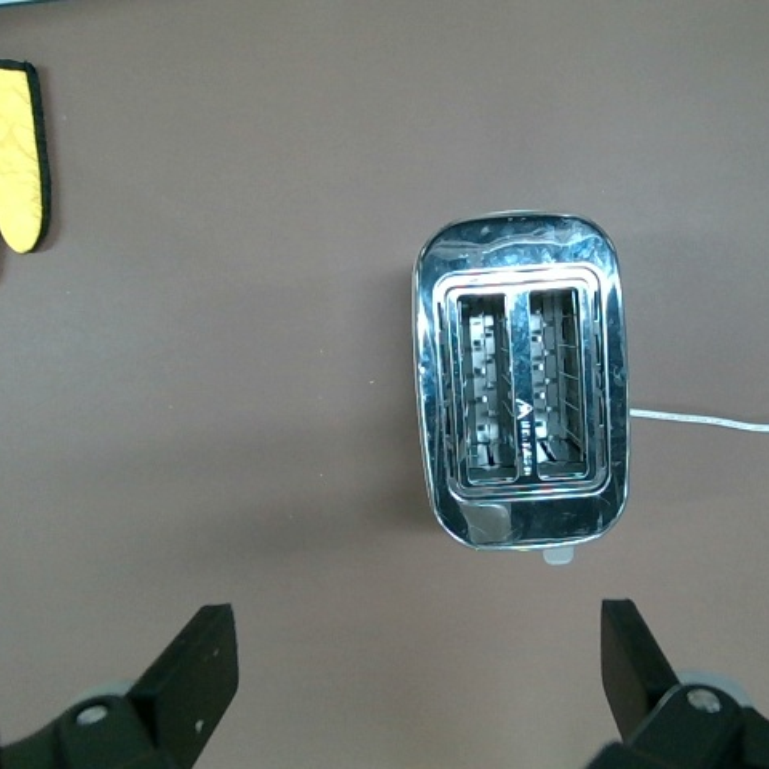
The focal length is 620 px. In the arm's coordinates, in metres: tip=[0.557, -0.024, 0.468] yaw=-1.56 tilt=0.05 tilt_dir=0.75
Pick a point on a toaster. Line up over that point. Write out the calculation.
Toaster: pixel (521, 401)
Going straight down, the gripper lands at: (456, 438)
Offset right in the picture ≈ 0.047 m
Offset up in the picture ≈ 0.026 m
Picture right, in the arm's axes = (cos(yaw), sin(yaw)) = (cos(-1.56), sin(-1.56)) = (0.011, -1.000)
Picture up, in the arm's axes = (-sin(yaw), cos(yaw)) = (1.000, 0.011)
Move = offset right · picture right + offset up · picture up = 0.047 · (0.011, -1.000) + 0.026 · (1.000, 0.011) = (0.027, -0.047) m
Target = tip + move = (0.557, -0.024) + (0.027, -0.047) = (0.584, -0.071) m
Length of the move = √(0.027² + (-0.047)²) = 0.054 m
Lined up already (within 0.02 m)? 0.054 ≥ 0.02, so no
